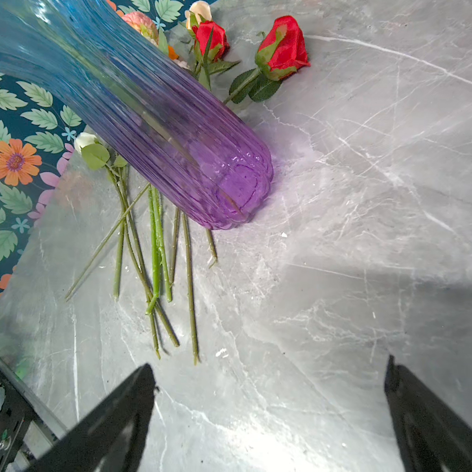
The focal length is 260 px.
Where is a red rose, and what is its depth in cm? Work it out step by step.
Location: (281, 54)
Opposite edges: (255, 60), (303, 37)
Apparent size = √((303 − 255)² + (60 − 37)²) = 53 px
Physical size ≈ 5.7 cm
Distance = focal length × physical size ÷ apparent size = 260 × 5.7 ÷ 53 = 28.0 cm
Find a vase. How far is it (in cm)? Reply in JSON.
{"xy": [63, 45], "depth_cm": 14.7}
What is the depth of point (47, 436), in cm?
31.5
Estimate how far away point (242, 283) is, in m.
0.252
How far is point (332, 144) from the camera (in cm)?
25.8
